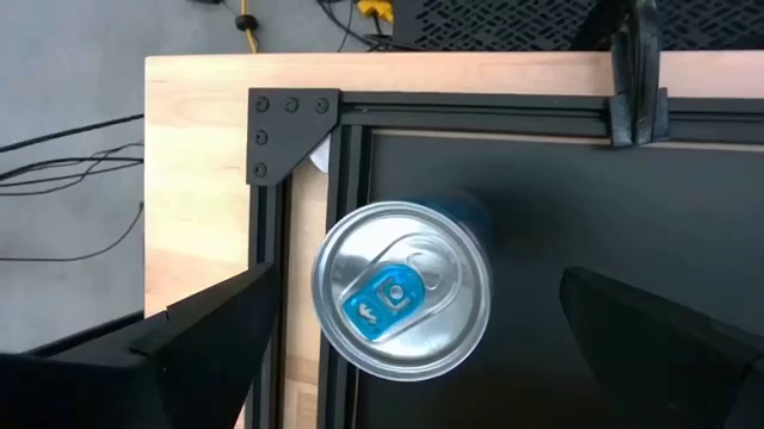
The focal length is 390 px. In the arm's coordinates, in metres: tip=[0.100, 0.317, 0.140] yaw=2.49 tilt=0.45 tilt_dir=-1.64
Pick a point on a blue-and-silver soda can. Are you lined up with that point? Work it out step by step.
Blue-and-silver soda can: pixel (401, 269)
Spot straight below the gripper: (421, 285)
Gap right in the picture ≈ -0.004 m
Gap up in the picture ≈ 0.004 m
Picture right, in the arm's axes = (cos(yaw), sin(yaw)) = (cos(2.49), sin(2.49)) = (-0.795, 0.606)
Picture up, in the arm's axes = (-sin(yaw), cos(yaw)) = (-0.606, -0.795)
Move = gap right × picture right + gap up × picture up = -0.004 × (-0.795, 0.606) + 0.004 × (-0.606, -0.795) = (0.001, -0.006) m
New position = tip + move = (0.100, 0.317) + (0.001, -0.006) = (0.101, 0.311) m
Distance to move = √(0.001² + (-0.006)²) = 0.006 m
Lined up (within 0.02 m)? 0.006 < 0.02, so yes
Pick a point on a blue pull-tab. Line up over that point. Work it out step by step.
Blue pull-tab: pixel (388, 298)
Spot straight below the gripper: (421, 285)
Gap right in the picture ≈ -0.008 m
Gap up in the picture ≈ -0.003 m
Picture right, in the arm's axes = (cos(yaw), sin(yaw)) = (cos(2.49), sin(2.49)) = (-0.795, 0.606)
Picture up, in the arm's axes = (-sin(yaw), cos(yaw)) = (-0.606, -0.795)
Move = gap right × picture right + gap up × picture up = -0.008 × (-0.795, 0.606) + (-0.003) × (-0.606, -0.795) = (0.008, -0.002) m
New position = tip + move = (0.100, 0.317) + (0.008, -0.002) = (0.108, 0.315) m
Distance to move = √(0.008² + (-0.002)²) = 0.008 m
Already lined up (within 0.02 m)? 0.008 < 0.02, so yes
